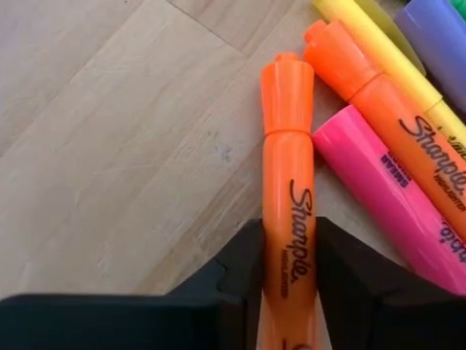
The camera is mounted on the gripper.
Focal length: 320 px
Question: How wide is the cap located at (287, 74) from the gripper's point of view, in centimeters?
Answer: 1.6 cm

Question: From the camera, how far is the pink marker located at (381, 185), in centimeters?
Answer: 9.8 cm

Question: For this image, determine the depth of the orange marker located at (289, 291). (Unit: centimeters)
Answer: 8.6 cm

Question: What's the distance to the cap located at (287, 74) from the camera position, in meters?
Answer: 0.096 m

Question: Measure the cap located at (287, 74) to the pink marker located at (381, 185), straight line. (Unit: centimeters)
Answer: 4.4 cm

